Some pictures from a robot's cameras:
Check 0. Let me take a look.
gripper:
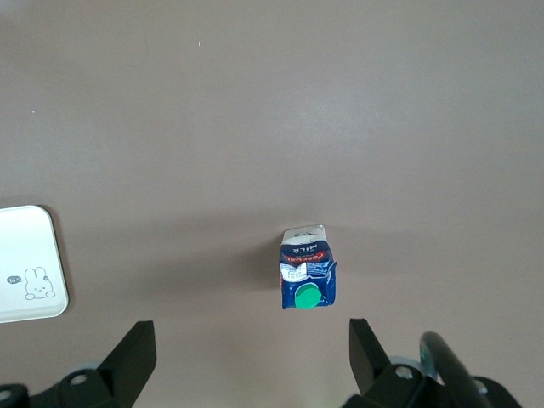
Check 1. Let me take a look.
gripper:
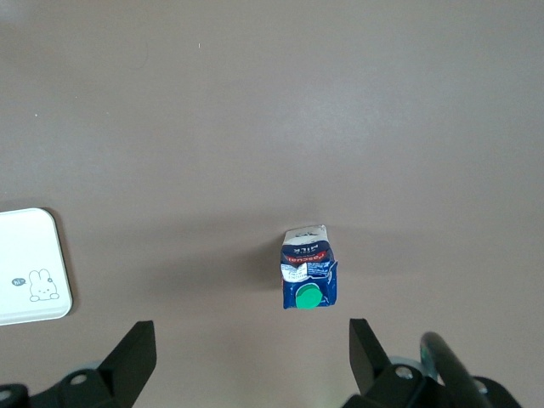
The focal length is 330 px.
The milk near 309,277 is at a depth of forty-one centimetres.
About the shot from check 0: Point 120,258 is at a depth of sixty-two centimetres.
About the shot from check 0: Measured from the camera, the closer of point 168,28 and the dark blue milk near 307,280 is the dark blue milk near 307,280.
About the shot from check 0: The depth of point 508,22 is fifty-four centimetres.
